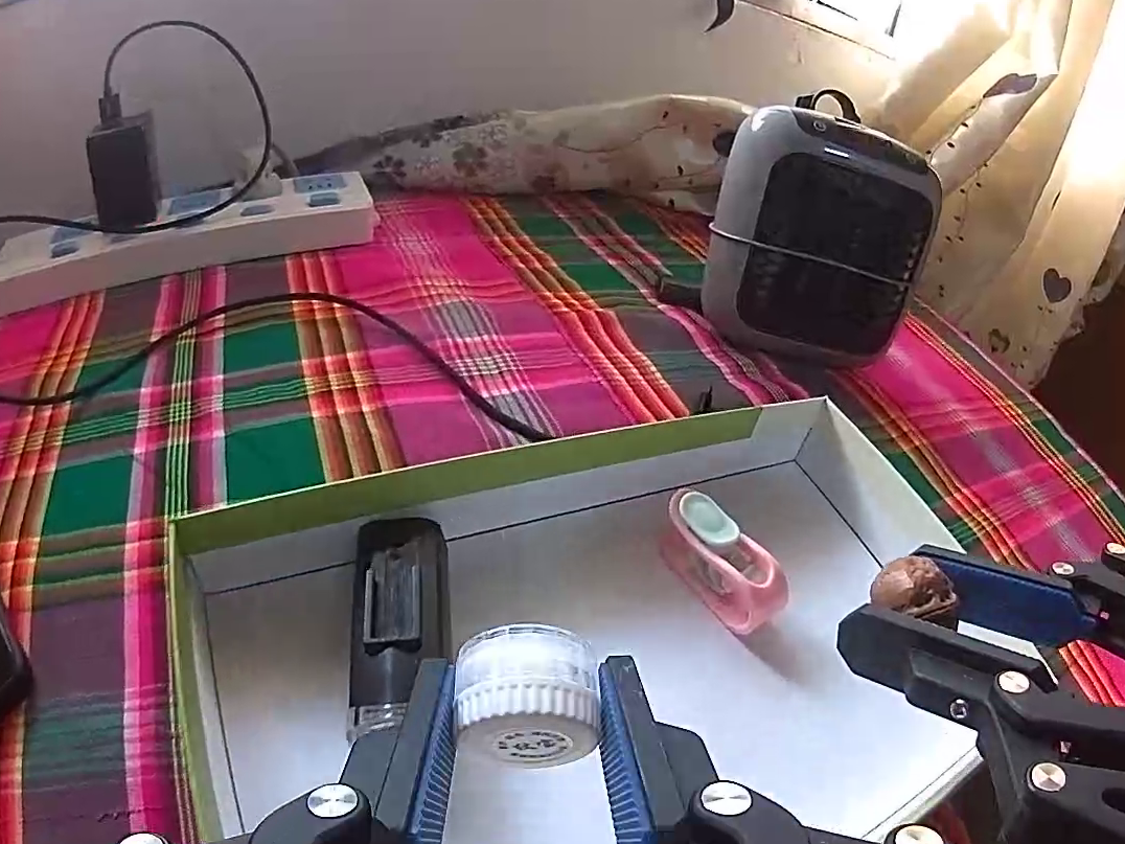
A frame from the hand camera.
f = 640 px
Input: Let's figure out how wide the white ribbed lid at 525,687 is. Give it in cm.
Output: 2.6
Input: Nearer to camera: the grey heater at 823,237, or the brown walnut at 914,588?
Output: brown walnut
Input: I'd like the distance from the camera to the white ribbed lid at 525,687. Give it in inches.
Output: 4.2
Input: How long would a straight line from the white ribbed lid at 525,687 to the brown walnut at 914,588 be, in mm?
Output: 102
